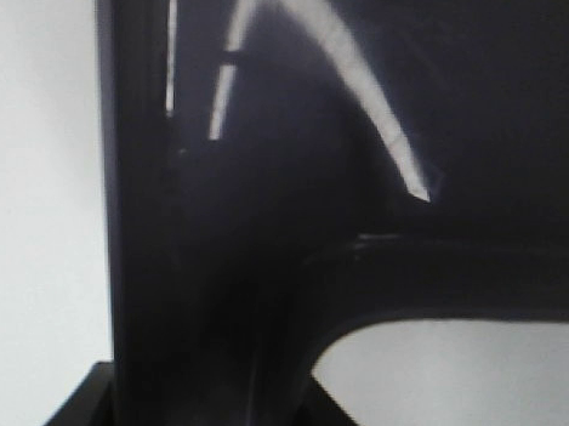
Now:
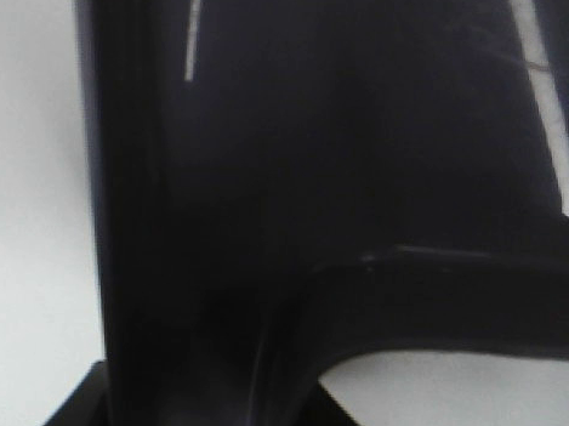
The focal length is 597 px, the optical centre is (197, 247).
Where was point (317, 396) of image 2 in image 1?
on the gripper
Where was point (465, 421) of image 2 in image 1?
[519, 350]
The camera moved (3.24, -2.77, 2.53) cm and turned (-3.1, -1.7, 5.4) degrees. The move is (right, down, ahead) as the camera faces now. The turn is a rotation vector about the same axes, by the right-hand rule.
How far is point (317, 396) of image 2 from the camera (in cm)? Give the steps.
In image 1: it moves with the camera, so can't triangulate
Depth by eye ≈ 10.1 cm
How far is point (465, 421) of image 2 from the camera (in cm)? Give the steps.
In image 1: (519, 350)
Lens distortion: small
Without the rotation = (519, 350) rotated by (3.1, 1.7, -5.4) degrees = (547, 287)
Disparity in y = 287 - 421 = -134 px
Pixels from centre = 287 - 247 = 40 px
Depth = (focal length · move down - pixels from centre · move ahead) / disparity = (597 · (-2.77) - 40 · 2.53) / (-134) = (-1653.69 - 101.2) / (-134) = -1754.89 / (-134) = 13.1 cm
